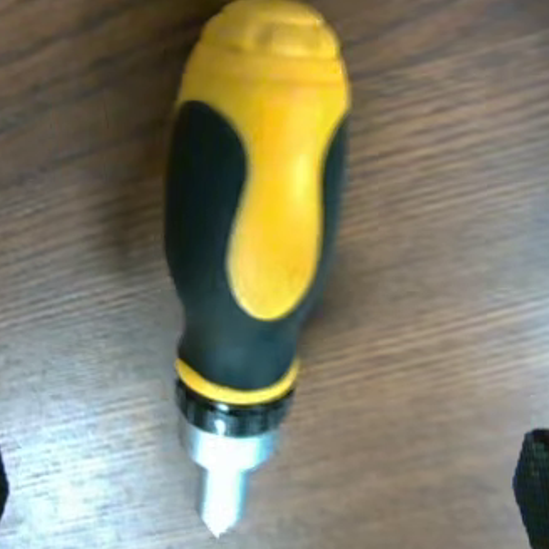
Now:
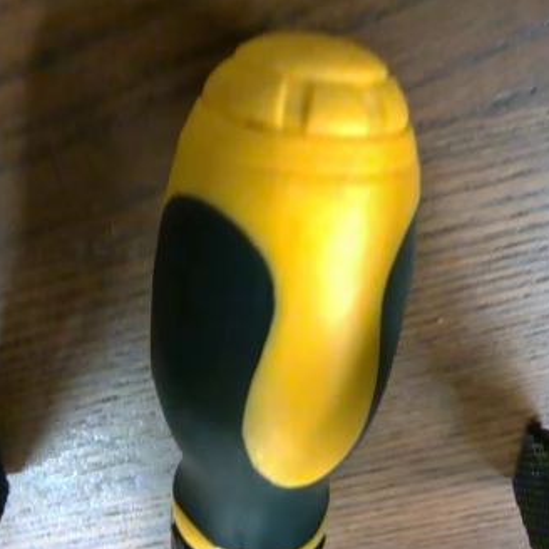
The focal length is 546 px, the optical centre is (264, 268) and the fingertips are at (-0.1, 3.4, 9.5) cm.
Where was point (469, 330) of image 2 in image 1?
[404, 236]
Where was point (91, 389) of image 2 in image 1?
[112, 287]
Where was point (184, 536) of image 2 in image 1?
[185, 380]
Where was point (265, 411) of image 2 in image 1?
[242, 254]
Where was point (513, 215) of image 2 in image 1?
[431, 142]
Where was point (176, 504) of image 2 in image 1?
[179, 359]
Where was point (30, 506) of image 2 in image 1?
[60, 392]
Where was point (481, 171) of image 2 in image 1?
[405, 108]
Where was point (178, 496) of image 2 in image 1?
[181, 352]
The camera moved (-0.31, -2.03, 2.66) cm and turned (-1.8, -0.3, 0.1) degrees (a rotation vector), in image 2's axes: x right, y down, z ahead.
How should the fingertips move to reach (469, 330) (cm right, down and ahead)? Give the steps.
Same point in image 1: (404, 236)
Lens distortion: small
Without the rotation = (404, 236) rotated by (1.8, 0.3, -0.1) degrees = (407, 218)
Shift in y = 218 − 330 = -112 px
Pixels from centre = 218 − 268 = -50 px
Depth = (focal length × move down − pixels from centre × move ahead) / shift = (546 × (-2.03) − (-50) × 2.66) / (-112) = (-1108.38 − (-133)) / (-112) = -975.38 / (-112) = 8.7 cm
Right of the camera = (x − centre x) × depth / focal length = (469 − 264) × 8.7 / 546 = 3.3 cm
Down from the camera = (y − centre y) × depth / focal length = (330 − 268) × 8.7 / 546 = 1.0 cm
From the fingertips = (right, down, depth) − fingertips = (3.3, 1.0, 8.7) − (-0.1, 3.4, 9.5) = (3.4, -2.4, -0.8) cm
Between the fingers? no
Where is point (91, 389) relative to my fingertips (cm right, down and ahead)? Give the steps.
Same point in image 1: (112, 287)
Lens distortion: small
Without the rotation = (112, 287) rotated by (1.8, 0.3, -0.1) degrees = (115, 270)
Shift in y = 270 − 389 = -119 px
Pixels from centre = 270 − 268 = 2 px
Depth = (focal length × move down − pixels from centre × move ahead) / shift = (546 × (-2.03) − 2 × 2.66) / (-119) = (-1108.38 − 5.32) / (-119) = -1113.7 / (-119) = 9.4 cm
Right of the camera = (x − centre x) × depth / focal length = (91 − 264) × 9.4 / 546 = -3.0 cm
Down from the camera = (y − centre y) × depth / focal length = (389 − 268) × 9.4 / 546 = 2.1 cm
From the fingertips = (right, down, depth) − fingertips = (-3.0, 2.1, 9.4) − (-0.1, 3.4, 9.5) = (-2.9, -1.3, -0.1) cm
Between the fingers? maybe
